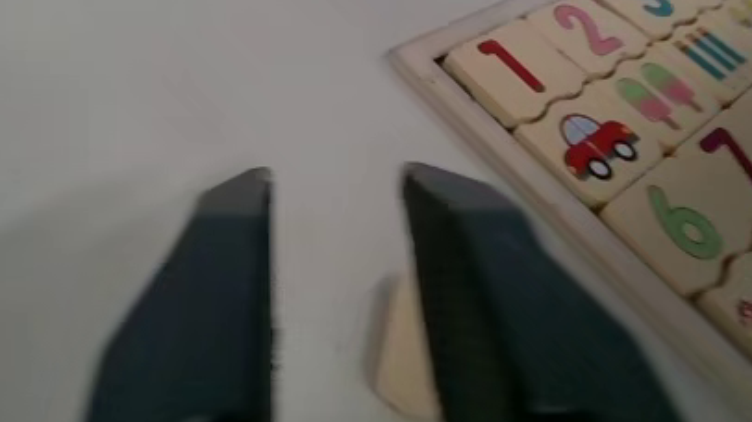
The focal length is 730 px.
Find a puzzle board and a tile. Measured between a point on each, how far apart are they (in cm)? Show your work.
Puzzle board: pixel (664, 95), depth ≈ 20.7 cm
Tile: pixel (506, 67), depth ≈ 19.8 cm
Offset in the image plane ≈ 4.9 cm
Depth offset = 20.7 - 19.8 = 0.9 cm
Total distance = sqrt(offset in the image plane^2 + depth offset^2) = sqrt(4.9^2 + 0.9^2) = 5.0 cm
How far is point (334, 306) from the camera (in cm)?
14.6
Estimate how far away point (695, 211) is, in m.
0.18
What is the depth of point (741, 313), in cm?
16.3
